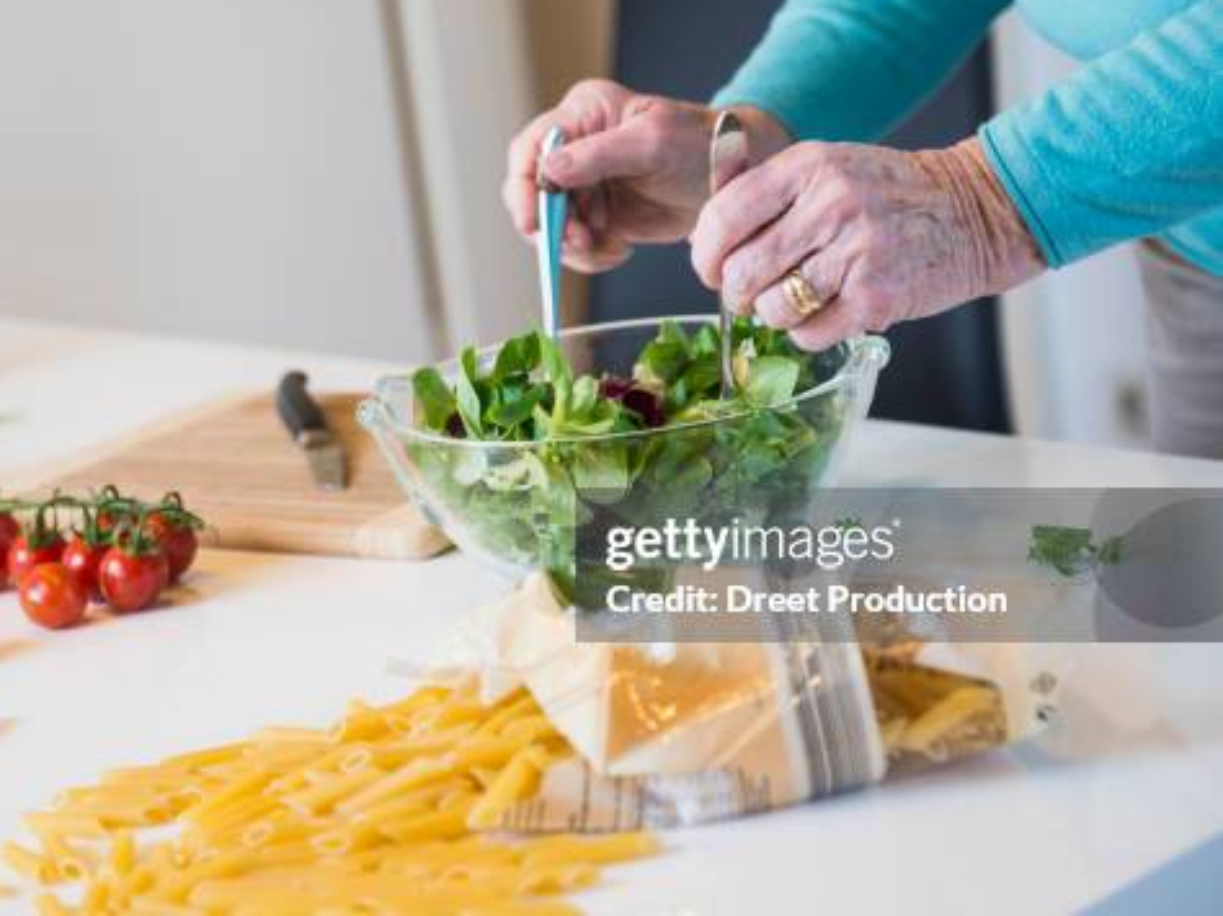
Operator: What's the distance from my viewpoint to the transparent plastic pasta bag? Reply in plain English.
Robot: About 4.0 feet.
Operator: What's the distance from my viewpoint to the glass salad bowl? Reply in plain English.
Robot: About 4.5 feet.
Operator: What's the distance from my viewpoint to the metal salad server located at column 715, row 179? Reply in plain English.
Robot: About 4.7 feet.
